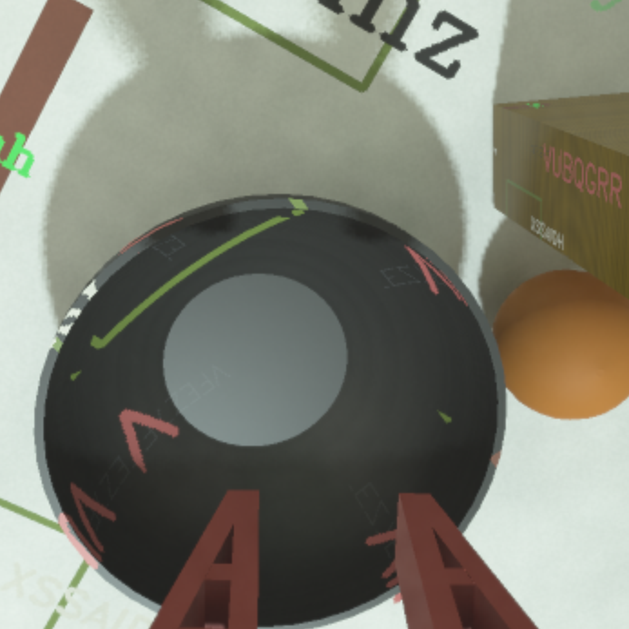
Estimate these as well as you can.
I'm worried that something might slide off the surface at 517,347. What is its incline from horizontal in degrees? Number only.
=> 64
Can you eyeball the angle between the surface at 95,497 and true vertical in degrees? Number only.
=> 24
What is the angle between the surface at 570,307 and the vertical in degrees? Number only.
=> 37
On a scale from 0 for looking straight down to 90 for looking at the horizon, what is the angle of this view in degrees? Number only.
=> 21
